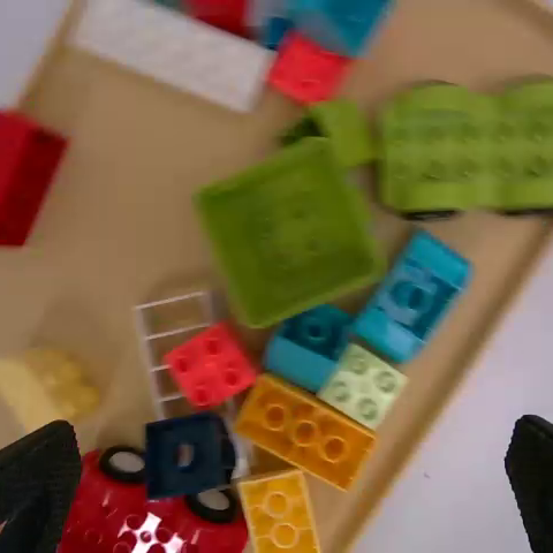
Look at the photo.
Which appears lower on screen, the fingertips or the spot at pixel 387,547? The spot at pixel 387,547
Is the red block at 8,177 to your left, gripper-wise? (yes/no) Yes
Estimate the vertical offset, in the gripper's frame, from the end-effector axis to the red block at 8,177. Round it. Up by 1 inch
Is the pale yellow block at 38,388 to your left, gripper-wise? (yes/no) Yes
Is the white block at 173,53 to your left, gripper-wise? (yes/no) Yes
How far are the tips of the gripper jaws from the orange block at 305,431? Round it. Around 5 inches
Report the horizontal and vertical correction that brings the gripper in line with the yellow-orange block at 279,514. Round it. Left by 0 inches, then down by 5 inches
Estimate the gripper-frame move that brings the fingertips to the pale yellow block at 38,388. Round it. Left by 5 inches, then down by 3 inches, then forward by 4 inches
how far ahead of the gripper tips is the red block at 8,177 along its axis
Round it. Around 6 inches
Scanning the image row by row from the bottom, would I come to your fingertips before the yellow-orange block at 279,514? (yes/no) No
